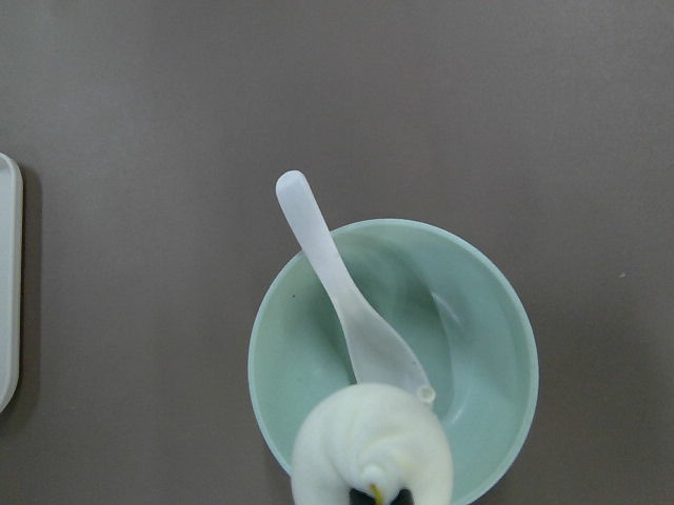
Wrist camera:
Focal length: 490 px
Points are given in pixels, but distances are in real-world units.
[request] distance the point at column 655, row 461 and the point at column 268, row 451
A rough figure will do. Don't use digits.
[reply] two hundred one millimetres
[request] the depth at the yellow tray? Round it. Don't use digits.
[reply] can't see any yellow tray
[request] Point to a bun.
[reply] column 370, row 442
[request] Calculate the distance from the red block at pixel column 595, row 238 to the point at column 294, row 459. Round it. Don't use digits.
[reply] red block not visible
